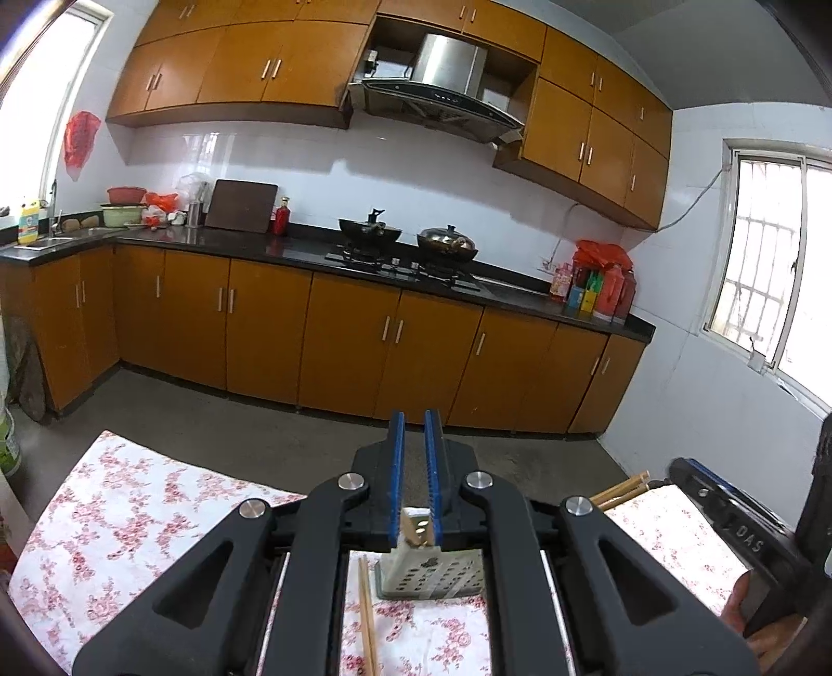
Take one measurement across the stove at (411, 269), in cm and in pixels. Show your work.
Physical span ≈ 78.7 cm
Opposite edges: (330, 252), (480, 285)
Span in the image = √((480 − 330)² + (285 − 252)²) = 154 px
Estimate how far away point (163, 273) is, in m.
1.130
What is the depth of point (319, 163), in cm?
157.0
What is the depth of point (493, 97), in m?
1.522
